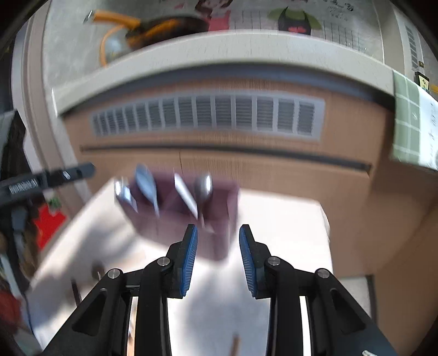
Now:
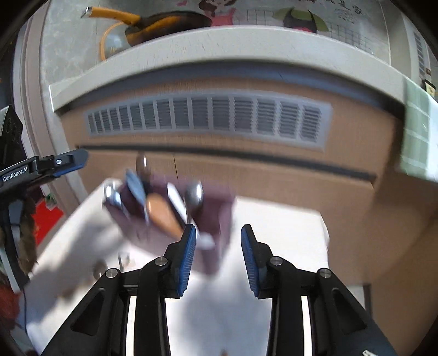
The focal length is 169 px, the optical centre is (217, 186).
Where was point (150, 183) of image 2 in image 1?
[158, 180]
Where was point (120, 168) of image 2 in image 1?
[126, 166]
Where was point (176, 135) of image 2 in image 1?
[181, 133]
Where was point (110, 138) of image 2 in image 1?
[116, 139]
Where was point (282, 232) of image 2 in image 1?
[284, 221]
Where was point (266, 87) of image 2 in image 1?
[264, 87]
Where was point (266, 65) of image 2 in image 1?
[263, 66]
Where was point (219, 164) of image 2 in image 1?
[223, 159]
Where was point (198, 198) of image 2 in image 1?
[206, 189]
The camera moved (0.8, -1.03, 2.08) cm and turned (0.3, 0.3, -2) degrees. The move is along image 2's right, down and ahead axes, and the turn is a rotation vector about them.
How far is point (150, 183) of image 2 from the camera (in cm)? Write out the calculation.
In image 1: (158, 180)
Lens distortion: small
Without the rotation = (158, 180) rotated by (-0.3, -0.3, 2) degrees = (157, 179)
Parallax in x = 157 - 150 = 7 px, too small to triangulate
Depth by eye: about 24.5 cm
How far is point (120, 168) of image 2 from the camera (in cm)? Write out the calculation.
In image 1: (126, 166)
Lens distortion: too large to triangulate
Depth by eye: about 41.4 cm
